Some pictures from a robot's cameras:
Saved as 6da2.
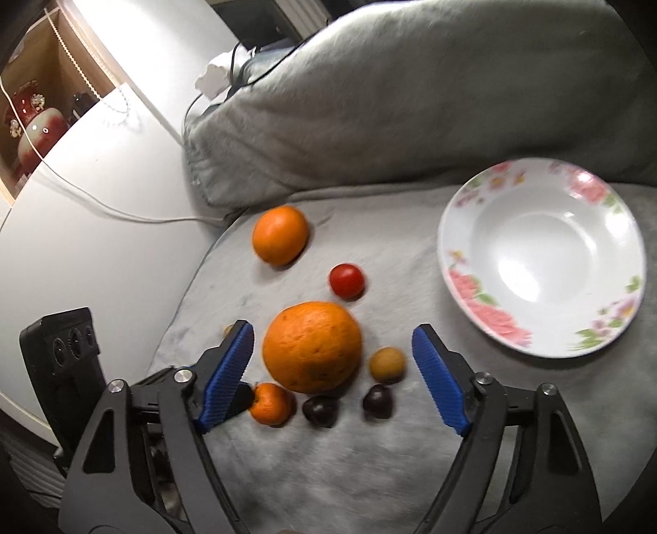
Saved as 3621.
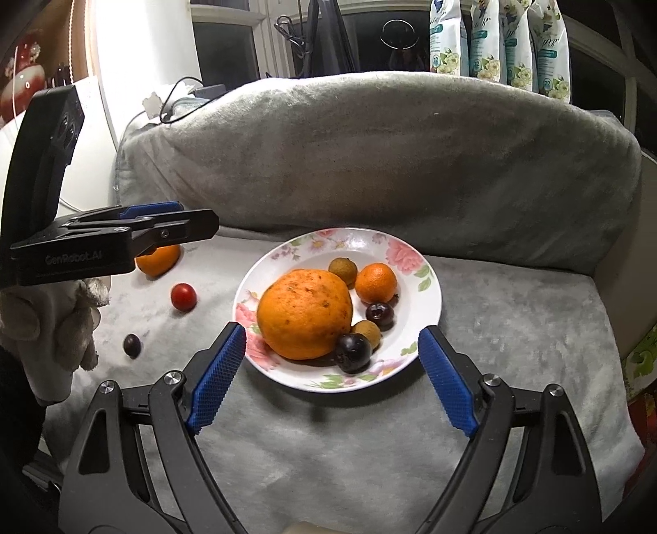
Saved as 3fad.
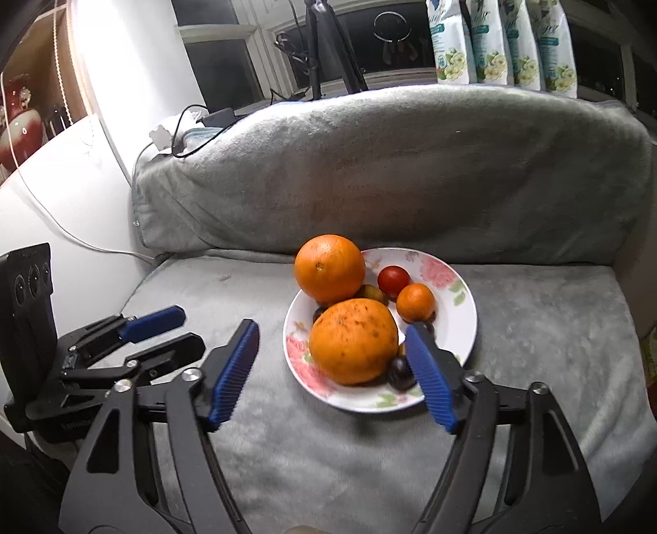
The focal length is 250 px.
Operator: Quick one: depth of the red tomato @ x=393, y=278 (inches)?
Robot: 9.5
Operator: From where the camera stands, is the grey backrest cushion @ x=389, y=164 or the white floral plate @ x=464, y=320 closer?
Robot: white floral plate
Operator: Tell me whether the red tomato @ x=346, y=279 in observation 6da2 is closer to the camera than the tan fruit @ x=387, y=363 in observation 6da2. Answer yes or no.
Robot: No
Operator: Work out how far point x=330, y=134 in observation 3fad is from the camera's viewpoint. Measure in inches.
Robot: 8.6
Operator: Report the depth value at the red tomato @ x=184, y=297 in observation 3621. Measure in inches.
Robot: 9.5
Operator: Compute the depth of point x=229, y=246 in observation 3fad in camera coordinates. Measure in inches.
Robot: 16.2
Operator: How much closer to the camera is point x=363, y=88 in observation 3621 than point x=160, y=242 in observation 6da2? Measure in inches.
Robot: 7.6
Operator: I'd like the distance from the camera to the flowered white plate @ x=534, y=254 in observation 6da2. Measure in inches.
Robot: 5.9
